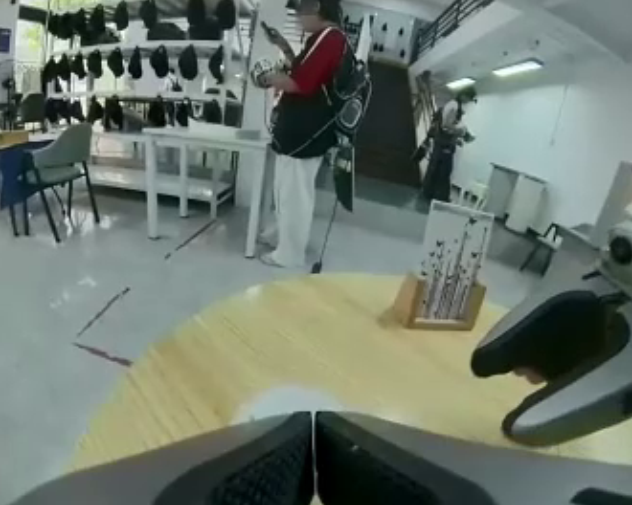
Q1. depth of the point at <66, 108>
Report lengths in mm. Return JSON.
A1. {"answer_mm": 2129}

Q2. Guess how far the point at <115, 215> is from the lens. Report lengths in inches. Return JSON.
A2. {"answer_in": 85.1}

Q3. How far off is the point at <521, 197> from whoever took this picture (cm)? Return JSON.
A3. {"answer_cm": 344.0}

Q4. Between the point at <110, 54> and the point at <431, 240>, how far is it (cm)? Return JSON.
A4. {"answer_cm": 305.2}

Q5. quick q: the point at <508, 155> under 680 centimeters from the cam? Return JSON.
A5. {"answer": true}

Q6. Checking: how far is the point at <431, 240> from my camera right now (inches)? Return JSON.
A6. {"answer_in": 12.3}

